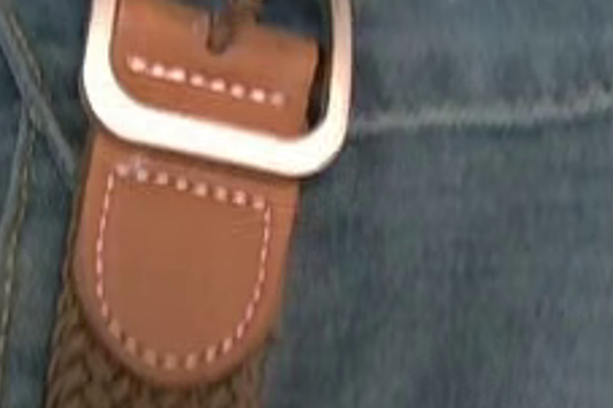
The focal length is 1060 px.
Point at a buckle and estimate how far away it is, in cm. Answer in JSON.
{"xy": [290, 158], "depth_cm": 13.3}
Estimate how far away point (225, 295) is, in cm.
12.8
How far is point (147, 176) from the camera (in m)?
0.130
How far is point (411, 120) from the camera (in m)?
0.154
